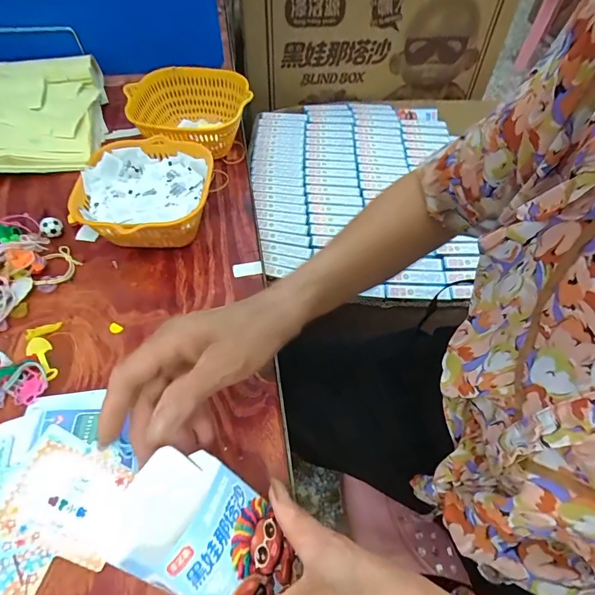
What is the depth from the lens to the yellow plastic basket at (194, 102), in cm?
51.0
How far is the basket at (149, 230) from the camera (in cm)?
42.6
